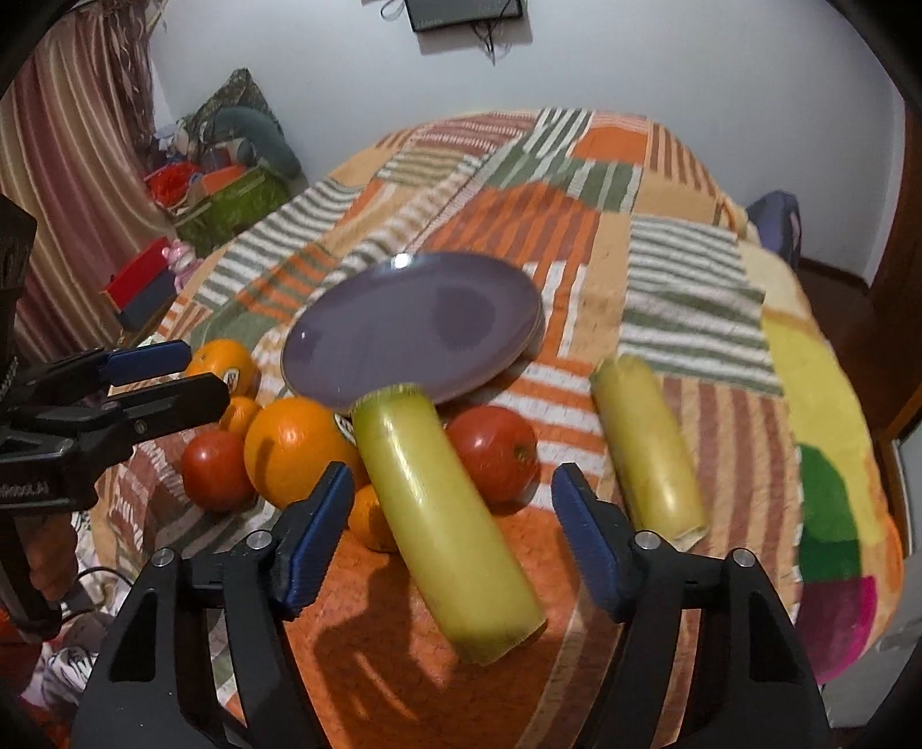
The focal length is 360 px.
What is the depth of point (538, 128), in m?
0.485
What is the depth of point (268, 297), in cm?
35.0
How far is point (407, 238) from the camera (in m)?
0.364
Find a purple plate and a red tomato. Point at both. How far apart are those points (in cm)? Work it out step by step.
Purple plate: pixel (437, 321), depth: about 26.0 cm
Red tomato: pixel (494, 443), depth: about 14.7 cm
Gap across the image: about 7.6 cm
Depth gap = 26.0 - 14.7 = 11.3 cm
Straight-line distance = sqrt(gap across the image^2 + depth gap^2) = sqrt(7.6^2 + 11.3^2) = 13.6 cm
